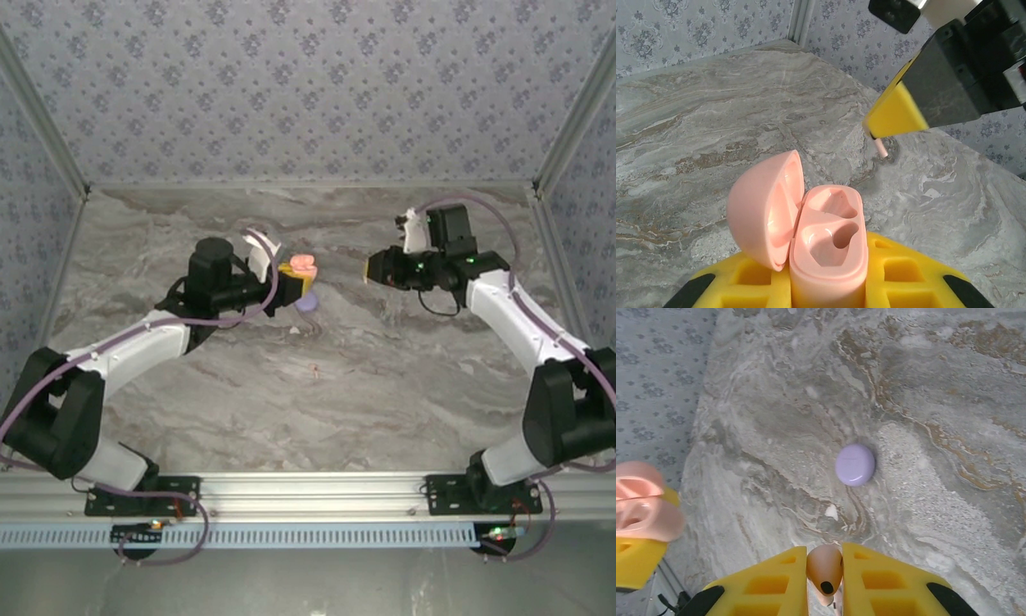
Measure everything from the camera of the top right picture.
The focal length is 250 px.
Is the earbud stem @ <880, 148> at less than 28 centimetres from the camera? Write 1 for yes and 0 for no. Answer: 1
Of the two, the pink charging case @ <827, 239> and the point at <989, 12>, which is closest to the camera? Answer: the pink charging case @ <827, 239>
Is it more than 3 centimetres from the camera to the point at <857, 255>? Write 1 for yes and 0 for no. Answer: 1
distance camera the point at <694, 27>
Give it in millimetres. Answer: 487 millimetres
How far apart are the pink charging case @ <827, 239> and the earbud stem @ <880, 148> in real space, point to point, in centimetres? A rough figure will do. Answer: 12 centimetres
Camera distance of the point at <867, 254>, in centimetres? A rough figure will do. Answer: 7 centimetres
